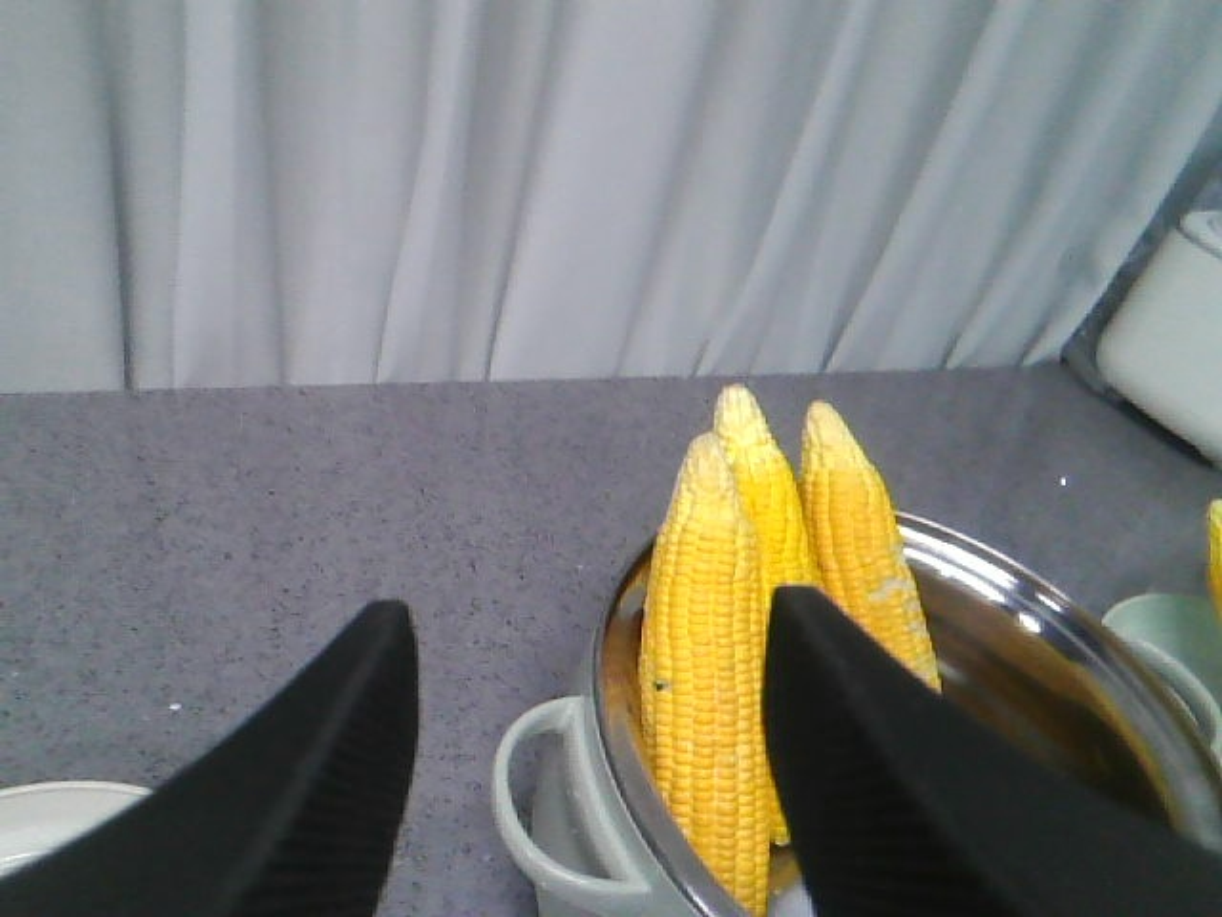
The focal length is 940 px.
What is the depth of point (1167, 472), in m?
0.812
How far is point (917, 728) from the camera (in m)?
0.085
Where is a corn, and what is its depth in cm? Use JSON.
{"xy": [846, 505], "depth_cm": 40.4}
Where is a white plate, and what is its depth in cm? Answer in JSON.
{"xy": [44, 816], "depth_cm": 37.2}
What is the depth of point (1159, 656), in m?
0.422
